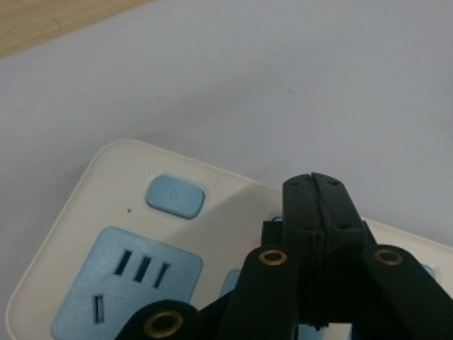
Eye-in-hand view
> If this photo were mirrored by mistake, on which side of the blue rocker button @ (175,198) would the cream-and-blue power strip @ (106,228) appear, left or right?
Right
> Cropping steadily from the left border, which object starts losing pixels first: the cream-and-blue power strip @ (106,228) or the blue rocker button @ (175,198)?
The cream-and-blue power strip
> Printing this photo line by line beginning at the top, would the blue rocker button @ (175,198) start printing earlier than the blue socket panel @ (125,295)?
Yes
